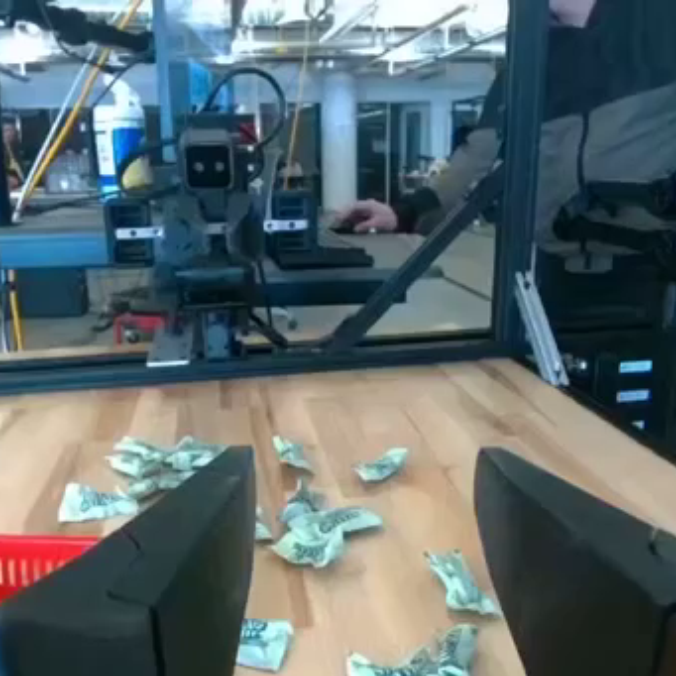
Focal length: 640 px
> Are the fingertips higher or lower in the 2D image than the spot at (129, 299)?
The fingertips are lower in the 2D image.
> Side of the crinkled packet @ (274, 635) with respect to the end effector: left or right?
Left, judging by the image.
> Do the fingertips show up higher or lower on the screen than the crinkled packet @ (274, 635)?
In the camera image, the fingertips appear higher than the crinkled packet @ (274, 635).
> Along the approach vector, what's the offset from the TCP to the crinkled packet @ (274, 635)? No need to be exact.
Around 5 inches to go.
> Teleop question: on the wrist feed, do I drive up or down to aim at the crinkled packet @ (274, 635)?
Should be down.
